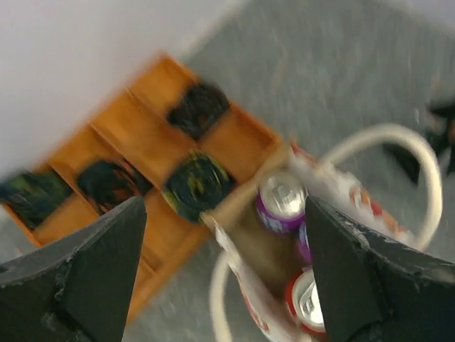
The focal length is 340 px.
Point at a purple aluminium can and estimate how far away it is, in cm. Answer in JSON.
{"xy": [281, 194], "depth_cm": 39.0}
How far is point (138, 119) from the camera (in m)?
0.567
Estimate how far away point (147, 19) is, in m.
0.527
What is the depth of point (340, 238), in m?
0.097
